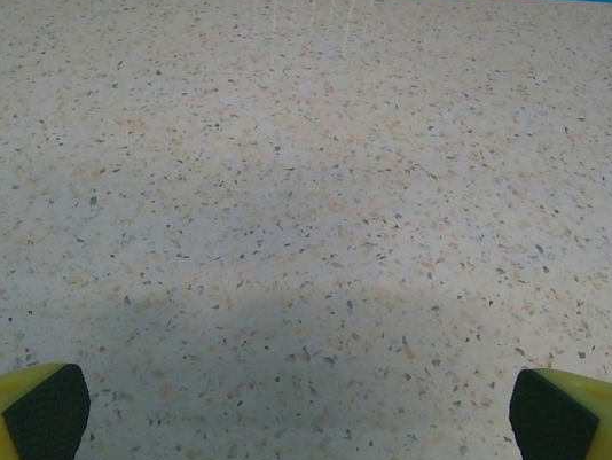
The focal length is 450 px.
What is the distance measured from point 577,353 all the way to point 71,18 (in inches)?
13.96

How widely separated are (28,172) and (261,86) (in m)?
0.137

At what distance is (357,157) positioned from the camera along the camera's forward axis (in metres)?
0.239

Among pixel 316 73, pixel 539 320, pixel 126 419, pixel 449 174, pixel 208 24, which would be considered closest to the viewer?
pixel 126 419

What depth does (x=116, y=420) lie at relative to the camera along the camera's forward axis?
15.0 centimetres

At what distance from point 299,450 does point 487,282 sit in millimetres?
109

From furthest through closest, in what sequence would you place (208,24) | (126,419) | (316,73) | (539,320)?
(208,24) → (316,73) → (539,320) → (126,419)

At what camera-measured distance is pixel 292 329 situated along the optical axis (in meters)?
0.177

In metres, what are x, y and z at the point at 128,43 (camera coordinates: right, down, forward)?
(-0.117, -0.123, 0.287)

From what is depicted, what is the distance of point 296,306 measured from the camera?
183mm

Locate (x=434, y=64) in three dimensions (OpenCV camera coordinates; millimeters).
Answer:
(88, -112, 304)

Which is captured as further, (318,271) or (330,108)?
(330,108)

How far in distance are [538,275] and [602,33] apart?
0.267 m

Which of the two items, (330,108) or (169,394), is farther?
(330,108)

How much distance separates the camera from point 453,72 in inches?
11.81

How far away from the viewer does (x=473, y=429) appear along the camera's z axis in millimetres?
160

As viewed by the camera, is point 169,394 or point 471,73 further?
point 471,73

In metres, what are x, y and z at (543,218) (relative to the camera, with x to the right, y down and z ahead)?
(0.120, -0.006, 0.227)

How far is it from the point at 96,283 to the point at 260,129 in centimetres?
11.9

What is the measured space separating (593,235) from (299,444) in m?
0.175

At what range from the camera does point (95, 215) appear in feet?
0.656

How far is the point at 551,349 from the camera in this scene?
18.3 cm

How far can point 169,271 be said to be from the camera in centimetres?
18.7
